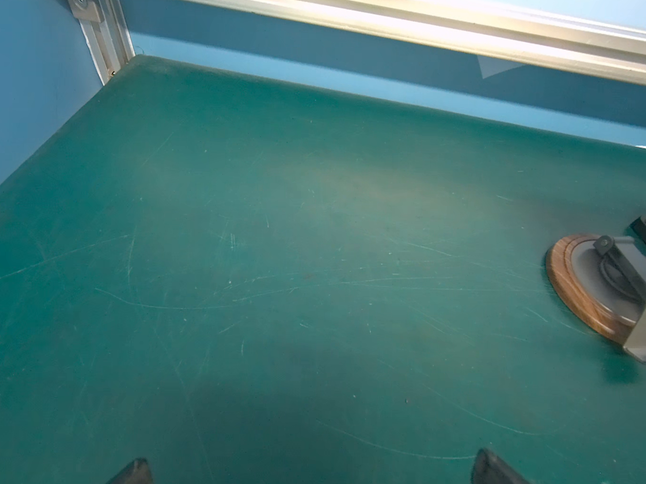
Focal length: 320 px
Estimate depth: the spot at [505, 353]. Measure in cm. Digits only.
Answer: 18.9
Identify whichever of the spot at [360, 30] and the spot at [617, 390] lies farther from the camera.
Answer: spot at [360, 30]
For my depth test, please say which of the spot at [451, 231] and the spot at [19, 291] is the farther object.
Answer: spot at [451, 231]
Let me know the depth of the spot at [86, 22]. Measure in cm. Digits only.
Answer: 32.4
Depth estimate for the spot at [174, 399], please. Measure in cm. Digits only.
Answer: 14.7
If you measured straight from the spot at [174, 399] to the spot at [451, 231] with a ruler, what would you get in cm? Digits only.
Answer: 21.3
